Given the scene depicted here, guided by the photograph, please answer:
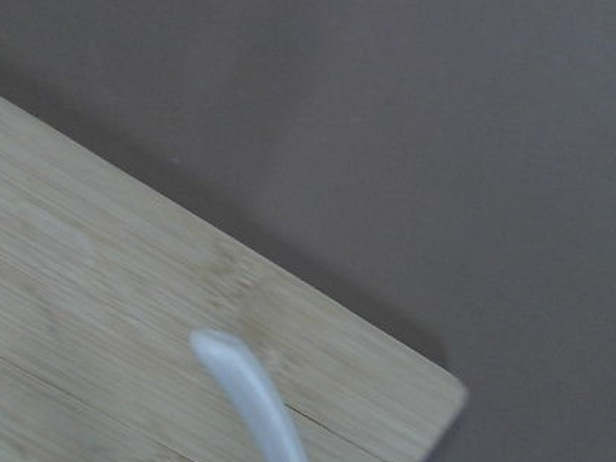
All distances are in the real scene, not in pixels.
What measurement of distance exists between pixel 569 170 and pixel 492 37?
0.05m

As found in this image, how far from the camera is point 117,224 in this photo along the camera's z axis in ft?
0.63

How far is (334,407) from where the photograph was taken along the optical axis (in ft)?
0.68

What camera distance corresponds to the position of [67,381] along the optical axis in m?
0.20

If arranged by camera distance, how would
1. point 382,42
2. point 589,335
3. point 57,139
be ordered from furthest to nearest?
point 589,335
point 382,42
point 57,139

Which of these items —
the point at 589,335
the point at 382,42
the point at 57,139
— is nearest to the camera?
the point at 57,139

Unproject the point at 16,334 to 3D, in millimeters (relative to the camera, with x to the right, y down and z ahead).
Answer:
(-86, 31, 192)

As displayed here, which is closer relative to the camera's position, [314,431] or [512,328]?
[314,431]

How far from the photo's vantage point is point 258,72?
0.21 meters

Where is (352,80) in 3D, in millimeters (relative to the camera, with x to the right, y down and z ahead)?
(14, -48, 213)

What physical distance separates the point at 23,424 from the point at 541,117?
190 mm

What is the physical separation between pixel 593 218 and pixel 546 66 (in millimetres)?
54

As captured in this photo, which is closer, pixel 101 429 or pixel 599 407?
pixel 101 429

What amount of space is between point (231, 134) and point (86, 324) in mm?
73

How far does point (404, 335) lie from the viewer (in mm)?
224

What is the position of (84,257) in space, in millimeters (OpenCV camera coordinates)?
(-65, 8, 192)

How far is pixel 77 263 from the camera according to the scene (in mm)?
192

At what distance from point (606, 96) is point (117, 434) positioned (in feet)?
0.63

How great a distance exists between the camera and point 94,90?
0.20 meters

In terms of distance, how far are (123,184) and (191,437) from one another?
80 mm

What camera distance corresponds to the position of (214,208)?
0.21 meters

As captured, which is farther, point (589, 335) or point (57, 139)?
point (589, 335)

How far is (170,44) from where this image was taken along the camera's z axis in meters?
0.20
